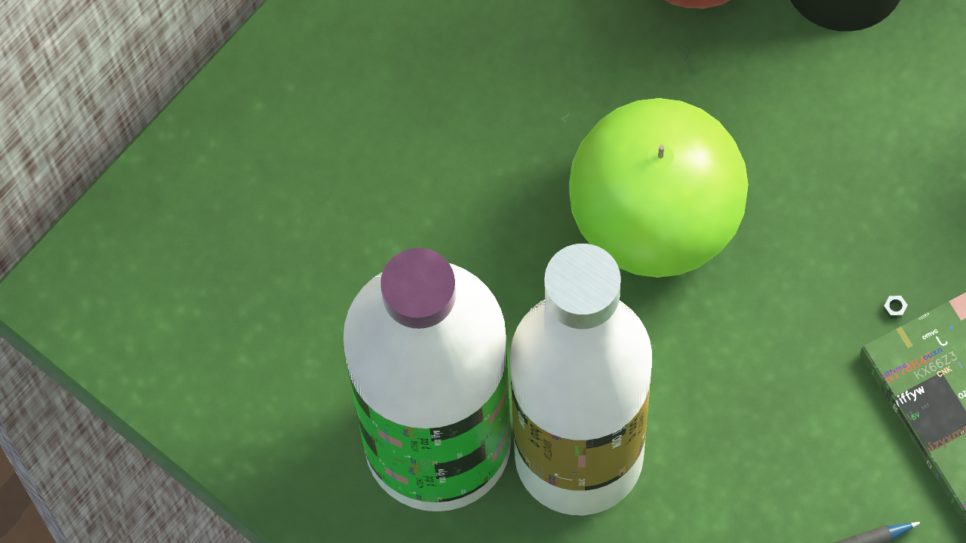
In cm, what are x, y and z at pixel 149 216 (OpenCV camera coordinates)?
(-16.0, -2.7, 146.8)

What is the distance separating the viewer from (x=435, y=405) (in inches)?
50.10

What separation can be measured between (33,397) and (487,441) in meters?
0.395

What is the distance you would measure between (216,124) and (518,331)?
26.1cm

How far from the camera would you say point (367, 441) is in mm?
1364

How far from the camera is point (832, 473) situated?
4.640ft

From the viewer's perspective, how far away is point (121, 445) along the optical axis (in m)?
1.831

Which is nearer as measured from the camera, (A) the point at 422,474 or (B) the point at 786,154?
(A) the point at 422,474

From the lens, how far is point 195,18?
1.507 meters

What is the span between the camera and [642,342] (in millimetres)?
1281

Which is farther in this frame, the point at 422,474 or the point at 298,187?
the point at 298,187

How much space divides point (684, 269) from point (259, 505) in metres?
0.225

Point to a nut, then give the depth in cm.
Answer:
[898, 301], 144.0 cm

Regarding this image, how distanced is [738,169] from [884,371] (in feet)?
0.383

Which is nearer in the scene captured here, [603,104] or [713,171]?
[713,171]

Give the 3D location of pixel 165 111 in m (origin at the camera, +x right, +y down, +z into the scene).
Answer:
(-0.154, -0.078, 1.487)

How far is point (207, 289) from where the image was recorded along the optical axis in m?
1.454

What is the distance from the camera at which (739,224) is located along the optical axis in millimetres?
1421
